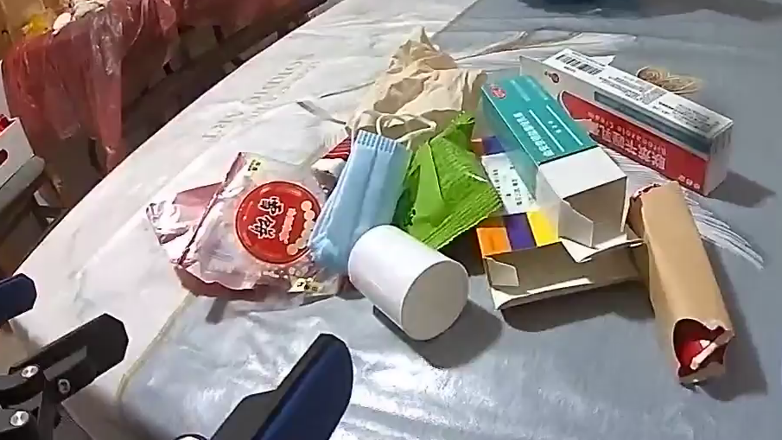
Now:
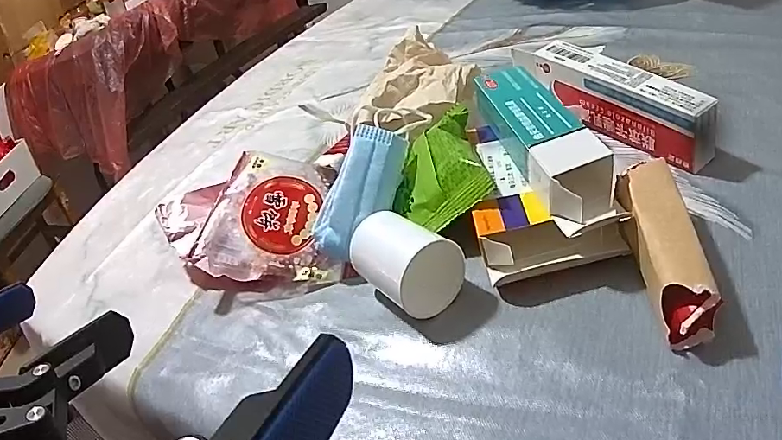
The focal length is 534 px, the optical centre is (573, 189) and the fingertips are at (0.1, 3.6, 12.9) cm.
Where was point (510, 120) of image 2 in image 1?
[518, 133]
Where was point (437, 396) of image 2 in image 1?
[438, 423]
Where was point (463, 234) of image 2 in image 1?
[467, 252]
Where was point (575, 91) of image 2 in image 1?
[585, 103]
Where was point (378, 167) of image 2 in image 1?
[380, 178]
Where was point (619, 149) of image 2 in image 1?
[630, 168]
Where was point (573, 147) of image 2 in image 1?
[585, 167]
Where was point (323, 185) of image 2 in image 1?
[321, 192]
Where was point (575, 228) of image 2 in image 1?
[586, 253]
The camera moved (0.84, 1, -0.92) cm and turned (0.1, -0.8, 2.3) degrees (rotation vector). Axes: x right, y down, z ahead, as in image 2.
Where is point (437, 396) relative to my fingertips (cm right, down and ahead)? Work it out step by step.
Same point in image 1: (438, 423)
Lens distortion: too large to triangulate
Depth by eye: about 19.7 cm
Right of the camera: about -5.4 cm
Down from the camera: about 8.3 cm
From the fingertips = (right, down, depth) - fingertips = (-5.4, 8.3, 19.7) - (0.1, 3.6, 12.9) = (-5.5, 4.7, 6.8) cm
Between the fingers? no
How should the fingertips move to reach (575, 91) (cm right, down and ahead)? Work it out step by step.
Same point in image 1: (585, 103)
Lens distortion: small
Without the rotation = (585, 103) rotated by (-0.1, 0.8, -2.3) degrees = (589, 103)
Disparity in x = 589 - 575 = 14 px
Pixels from centre = 589 - 573 = 16 px
Depth = (focal length * move right - pixels from centre * move ahead) / disparity = (534 * 0.84 - 16 * (-0.92)) / 14 = (448.56 - (-14.72)) / 14 = 463.28 / 14 = 33.1 cm
Right of the camera = (x - centre x) * depth / focal length = (575 - 573) * 33.1 / 534 = 0.1 cm
Down from the camera = (y - centre y) * depth / focal length = (91 - 189) * 33.1 / 534 = -6.1 cm
From the fingertips = (right, down, depth) - fingertips = (0.1, -6.1, 33.1) - (0.1, 3.6, 12.9) = (0.0, -9.7, 20.2) cm
Between the fingers? no
